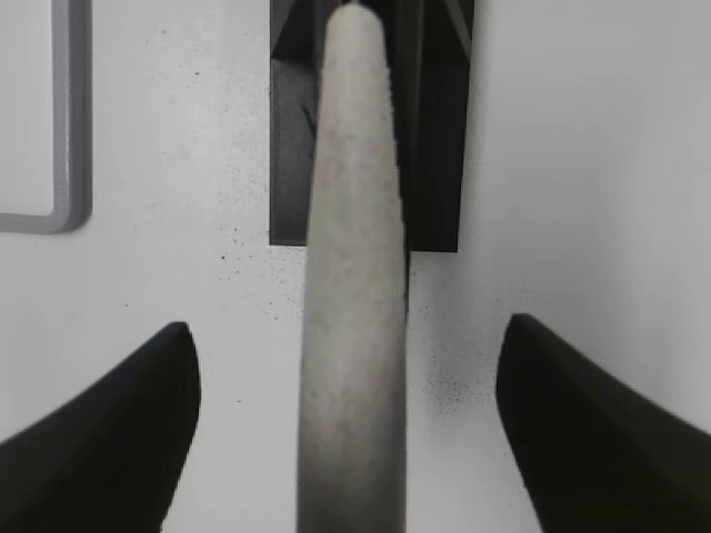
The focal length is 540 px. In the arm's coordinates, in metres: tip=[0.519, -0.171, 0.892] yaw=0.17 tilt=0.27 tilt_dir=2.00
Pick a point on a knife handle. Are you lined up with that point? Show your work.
Knife handle: pixel (351, 333)
Spot straight below the gripper: (352, 359)
Offset right in the image ≈ 0.001 m
Offset up in the image ≈ 0.016 m
Image right, in the arm's axes = (cos(yaw), sin(yaw)) = (cos(0.17), sin(0.17)) = (0.986, 0.169)
Image up, in the arm's axes = (-sin(yaw), cos(yaw)) = (-0.169, 0.986)
Move = offset right · image right + offset up · image up = 0.001 · (0.986, 0.169) + 0.016 · (-0.169, 0.986) = (-0.002, 0.016) m
Target = tip + move = (0.519, -0.171) + (-0.002, 0.016) = (0.517, -0.155) m
Distance to move = √((-0.002)² + 0.016²) = 0.016 m
Lined up (within 0.02 m)? 0.016 < 0.02, so yes
